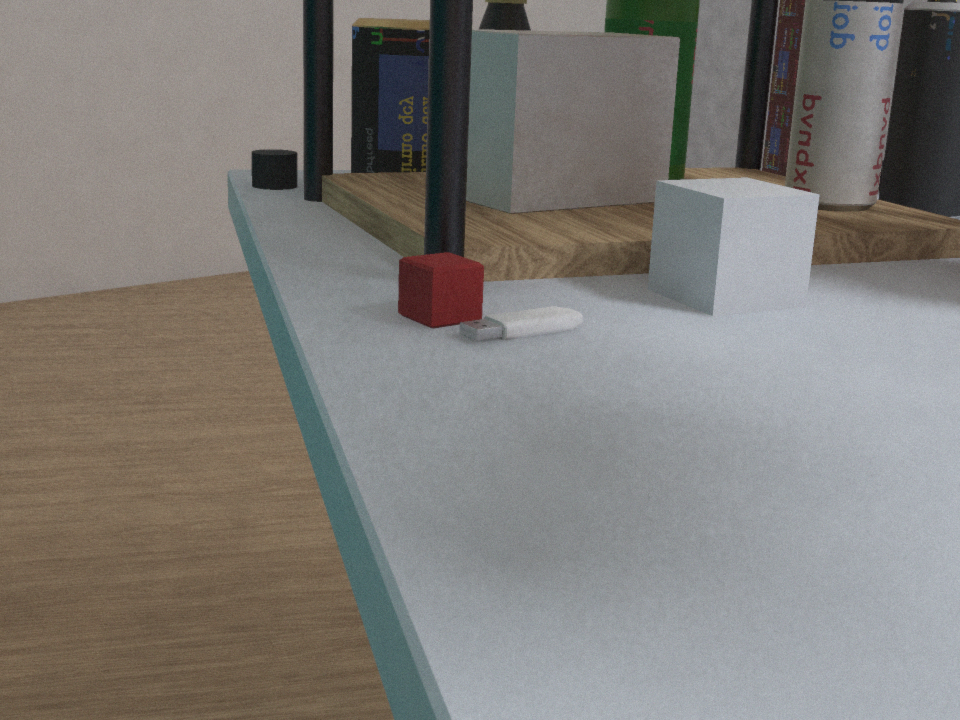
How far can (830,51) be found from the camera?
661 millimetres

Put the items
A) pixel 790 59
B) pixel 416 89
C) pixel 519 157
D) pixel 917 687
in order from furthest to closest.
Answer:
pixel 790 59 > pixel 416 89 > pixel 519 157 > pixel 917 687

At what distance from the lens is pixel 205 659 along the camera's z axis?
4.681ft

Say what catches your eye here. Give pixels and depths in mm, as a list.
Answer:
- plug (522,323): 459 mm
- can (925,113): 737 mm

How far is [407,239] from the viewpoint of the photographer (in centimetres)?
59.0

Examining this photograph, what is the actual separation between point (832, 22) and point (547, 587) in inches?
19.33

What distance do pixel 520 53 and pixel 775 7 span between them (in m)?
0.296

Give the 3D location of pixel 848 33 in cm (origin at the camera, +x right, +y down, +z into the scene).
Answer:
(20.2, -17.9, 65.5)

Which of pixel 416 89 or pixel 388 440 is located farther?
pixel 416 89

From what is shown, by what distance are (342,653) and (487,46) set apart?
38.89 inches

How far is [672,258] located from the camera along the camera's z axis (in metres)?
0.530

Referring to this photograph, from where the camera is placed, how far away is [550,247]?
0.560 m

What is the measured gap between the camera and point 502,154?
0.633 meters

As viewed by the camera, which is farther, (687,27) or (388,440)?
(687,27)

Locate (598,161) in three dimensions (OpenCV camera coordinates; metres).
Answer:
(0.065, -0.109, 0.658)

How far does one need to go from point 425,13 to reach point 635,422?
3.403 meters

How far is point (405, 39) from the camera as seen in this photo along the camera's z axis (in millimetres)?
759

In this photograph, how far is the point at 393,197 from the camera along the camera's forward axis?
673 mm
